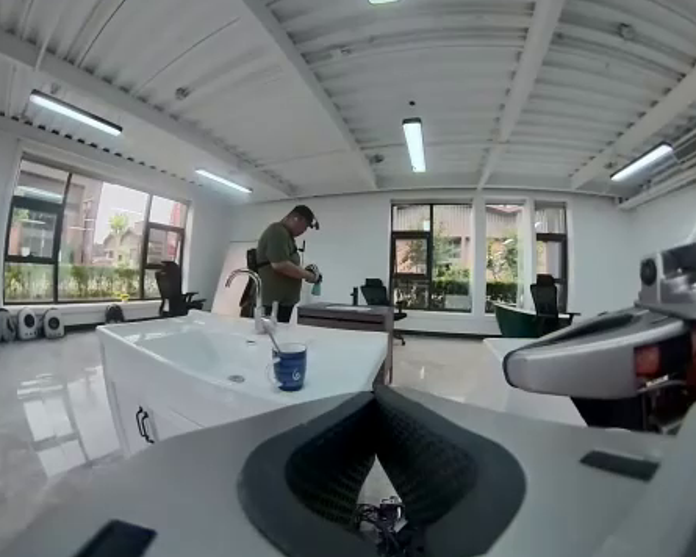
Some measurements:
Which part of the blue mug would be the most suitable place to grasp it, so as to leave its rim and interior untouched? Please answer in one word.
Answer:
Handle
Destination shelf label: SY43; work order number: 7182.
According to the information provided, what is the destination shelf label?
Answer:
SY43
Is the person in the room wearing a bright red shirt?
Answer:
No, it is dark green.
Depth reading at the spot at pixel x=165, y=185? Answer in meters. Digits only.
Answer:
3.61
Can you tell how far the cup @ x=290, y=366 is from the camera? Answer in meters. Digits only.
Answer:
0.47
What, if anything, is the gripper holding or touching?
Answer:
The gripper does not appear to be holding anything.
